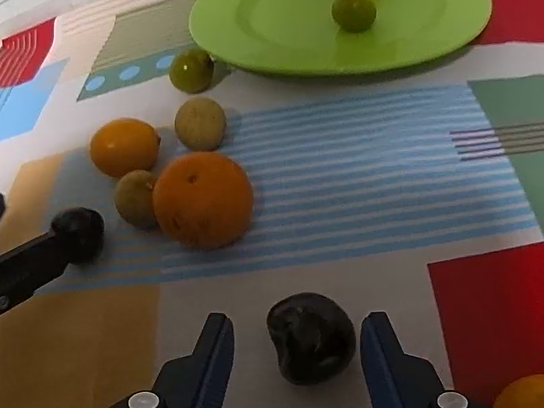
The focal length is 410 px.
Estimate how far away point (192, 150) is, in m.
0.21
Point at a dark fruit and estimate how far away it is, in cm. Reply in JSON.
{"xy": [314, 337], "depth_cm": 12.5}
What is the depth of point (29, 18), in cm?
35.5
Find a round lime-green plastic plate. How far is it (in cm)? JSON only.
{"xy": [265, 15], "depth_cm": 28.4}
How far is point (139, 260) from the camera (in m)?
0.18
